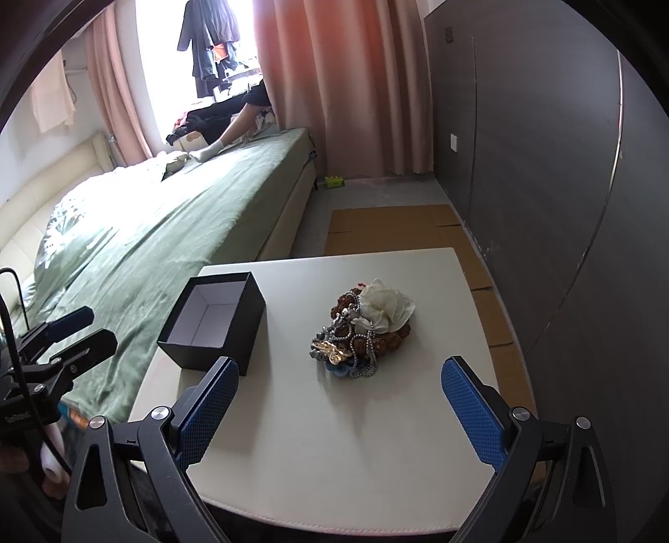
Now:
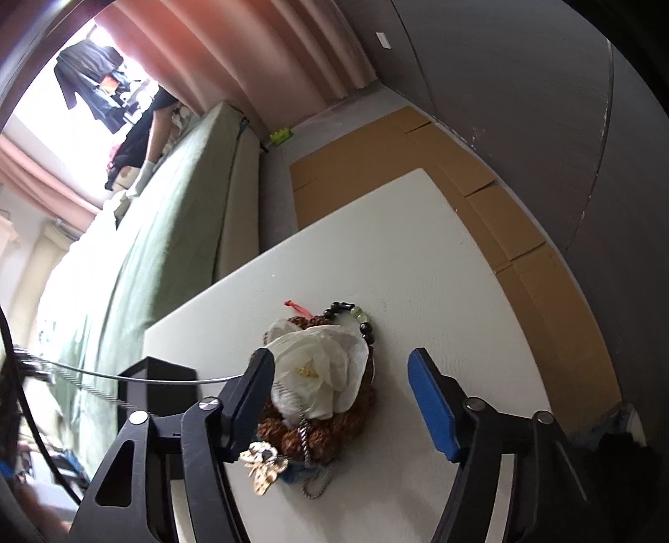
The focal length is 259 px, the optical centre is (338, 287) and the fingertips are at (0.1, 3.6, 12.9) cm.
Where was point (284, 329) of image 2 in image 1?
[371, 287]
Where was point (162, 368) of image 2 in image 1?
[251, 289]
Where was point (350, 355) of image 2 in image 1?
[406, 308]
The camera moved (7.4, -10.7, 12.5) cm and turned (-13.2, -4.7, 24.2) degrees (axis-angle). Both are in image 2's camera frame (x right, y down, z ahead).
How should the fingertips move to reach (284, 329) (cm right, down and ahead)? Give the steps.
In image 1: (371, 287)
Lens distortion: small
Corrected for the turn = (371, 287) rotated by (13.2, 4.7, -24.2) degrees = (378, 209)
Parallax in y = 209 − 329 = -120 px
Pixels from centre = 209 − 287 = -78 px
Depth = (focal length × move down − pixels from centre × move ahead) ÷ parallax = (259 × (-10.7) − (-78) × 12.5) ÷ (-120) = (-2771.3 − (-975)) ÷ (-120) = -1796.3 ÷ (-120) = 15.0 cm
Right of the camera = (x − centre x) × depth ÷ focal length = (284 − 338) × 15.0 ÷ 259 = -3.1 cm
Down from the camera = (y − centre y) × depth ÷ focal length = (329 − 287) × 15.0 ÷ 259 = 2.4 cm
From the fingertips = (right, down, depth) − fingertips = (-3.1, 2.4, 15.0) − (0.1, 3.6, 12.9) = (-3.2, -1.2, 2.1) cm
Between the fingers? no
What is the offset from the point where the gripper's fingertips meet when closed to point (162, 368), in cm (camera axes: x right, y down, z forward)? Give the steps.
In image 1: (251, 289)
Lens distortion: too large to triangulate
Estimated depth ≈ 18.8 cm
Right of the camera ≈ -16.1 cm
Down from the camera ≈ 7.5 cm
From the fingertips = (right, down, depth) − fingertips = (-16.1, 7.5, 18.8) − (0.1, 3.6, 12.9) = (-16.2, 3.9, 5.9) cm
Between the fingers? no
